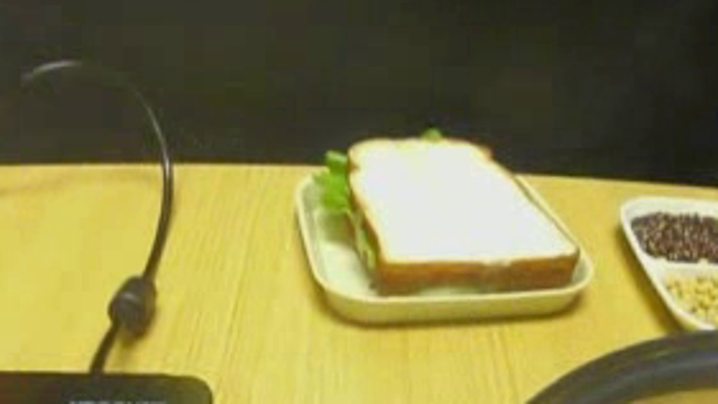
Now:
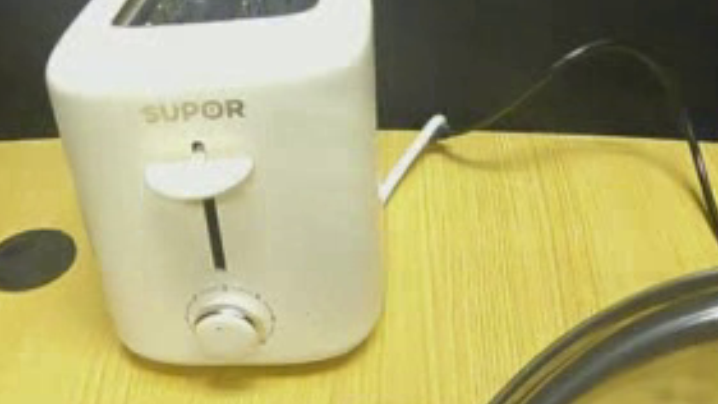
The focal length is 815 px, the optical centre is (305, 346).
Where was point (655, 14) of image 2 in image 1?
[216, 42]
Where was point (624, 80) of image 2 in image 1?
[193, 111]
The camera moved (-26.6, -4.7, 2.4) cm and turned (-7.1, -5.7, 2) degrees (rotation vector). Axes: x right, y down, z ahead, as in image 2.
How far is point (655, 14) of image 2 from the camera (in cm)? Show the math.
Same point in image 1: (216, 42)
Lens distortion: too large to triangulate
Depth ≈ 49.3 cm
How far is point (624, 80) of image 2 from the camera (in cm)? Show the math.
Same point in image 1: (193, 111)
Lens distortion: too large to triangulate
Depth ≈ 53.2 cm
